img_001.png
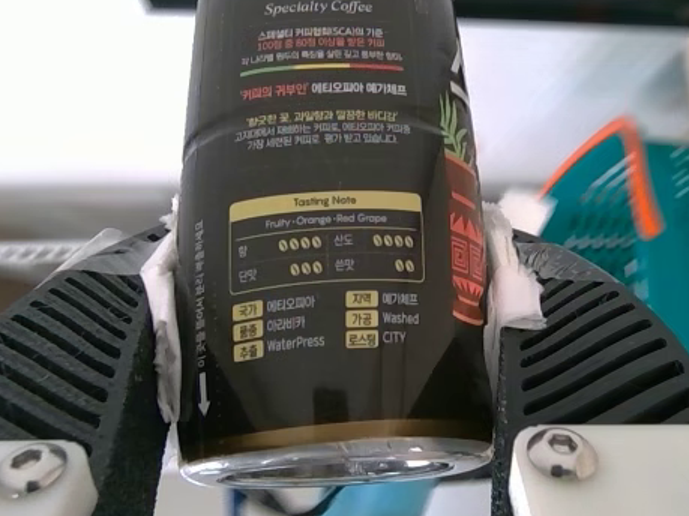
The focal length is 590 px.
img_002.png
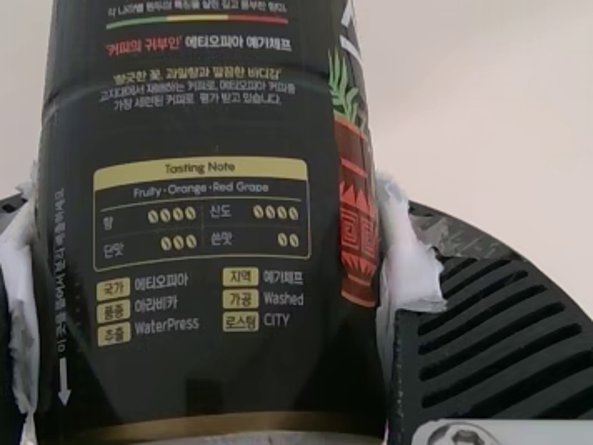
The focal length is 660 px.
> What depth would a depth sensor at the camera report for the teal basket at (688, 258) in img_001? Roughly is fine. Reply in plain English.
Around 47 cm.
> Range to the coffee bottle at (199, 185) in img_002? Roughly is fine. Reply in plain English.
It's 9 cm away.
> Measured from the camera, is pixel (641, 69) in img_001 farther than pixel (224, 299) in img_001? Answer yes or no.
Yes.
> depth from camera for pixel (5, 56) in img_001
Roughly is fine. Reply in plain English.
Roughly 63 cm.
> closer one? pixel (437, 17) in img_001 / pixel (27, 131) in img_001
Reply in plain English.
Pixel (437, 17) in img_001 sits closer.
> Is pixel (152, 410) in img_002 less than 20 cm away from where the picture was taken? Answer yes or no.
Yes.
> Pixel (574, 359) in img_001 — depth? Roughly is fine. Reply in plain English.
It's roughly 8 cm from the lens.
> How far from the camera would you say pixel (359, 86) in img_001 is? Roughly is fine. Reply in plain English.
About 10 cm from the camera.
